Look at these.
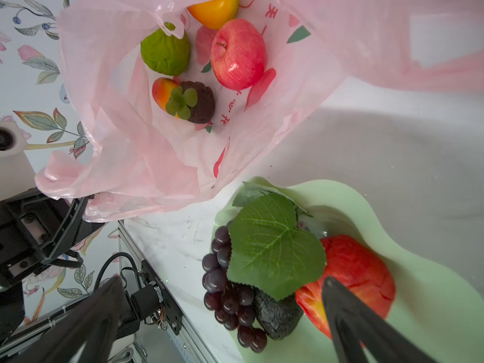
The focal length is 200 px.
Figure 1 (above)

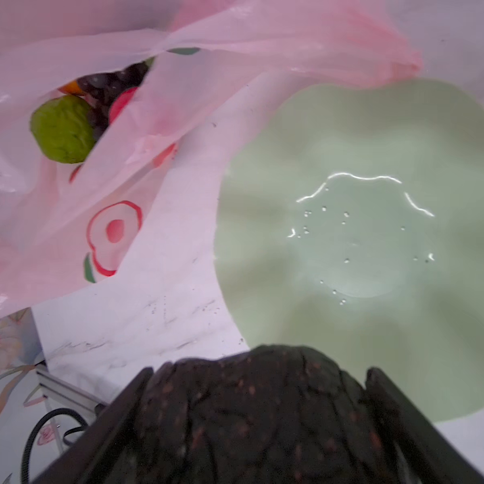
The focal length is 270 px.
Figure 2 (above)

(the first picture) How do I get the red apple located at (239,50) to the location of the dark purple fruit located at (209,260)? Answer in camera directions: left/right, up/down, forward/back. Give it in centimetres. 3.0 left, 19.4 down, 1.4 forward
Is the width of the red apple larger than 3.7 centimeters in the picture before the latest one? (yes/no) Yes
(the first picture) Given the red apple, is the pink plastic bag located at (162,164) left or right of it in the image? left
